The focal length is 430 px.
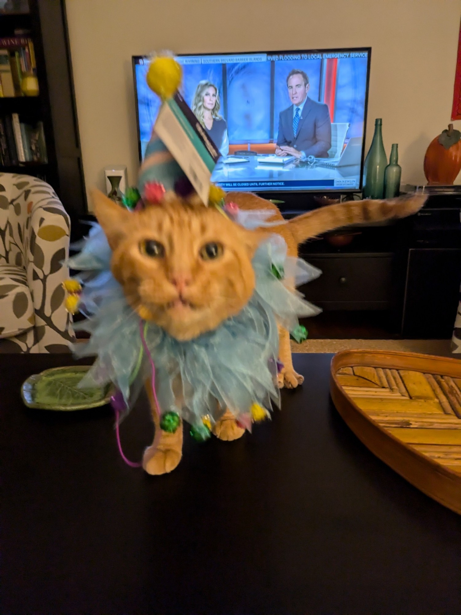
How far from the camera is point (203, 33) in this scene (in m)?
2.16

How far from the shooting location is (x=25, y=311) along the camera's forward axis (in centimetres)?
132

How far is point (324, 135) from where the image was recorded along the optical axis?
2107mm

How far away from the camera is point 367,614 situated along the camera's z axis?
359 mm

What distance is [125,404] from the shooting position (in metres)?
0.53

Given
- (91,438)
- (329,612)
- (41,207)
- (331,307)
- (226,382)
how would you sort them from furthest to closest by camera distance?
(331,307) → (41,207) → (91,438) → (226,382) → (329,612)

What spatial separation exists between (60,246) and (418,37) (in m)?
2.01

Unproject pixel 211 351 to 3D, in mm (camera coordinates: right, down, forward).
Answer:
(-21, 47, 462)

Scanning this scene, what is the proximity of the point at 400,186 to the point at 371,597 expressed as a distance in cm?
208

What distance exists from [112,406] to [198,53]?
6.46 ft

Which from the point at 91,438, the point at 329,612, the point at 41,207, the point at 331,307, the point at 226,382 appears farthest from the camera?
the point at 331,307

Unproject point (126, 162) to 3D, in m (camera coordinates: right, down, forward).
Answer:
(-0.58, -0.80, 2.36)

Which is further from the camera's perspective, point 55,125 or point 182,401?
point 55,125

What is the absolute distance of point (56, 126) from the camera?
2.10 m

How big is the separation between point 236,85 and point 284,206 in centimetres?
64

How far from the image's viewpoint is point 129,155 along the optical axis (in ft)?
7.72

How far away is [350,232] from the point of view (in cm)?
204

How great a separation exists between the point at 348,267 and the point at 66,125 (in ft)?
5.22

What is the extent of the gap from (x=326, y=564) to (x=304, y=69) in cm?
214

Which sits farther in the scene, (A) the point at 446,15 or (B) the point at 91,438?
(A) the point at 446,15

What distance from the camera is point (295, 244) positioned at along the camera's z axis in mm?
703

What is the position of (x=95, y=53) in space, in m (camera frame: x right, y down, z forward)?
(-0.70, -1.31, 2.21)

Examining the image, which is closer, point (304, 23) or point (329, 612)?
point (329, 612)
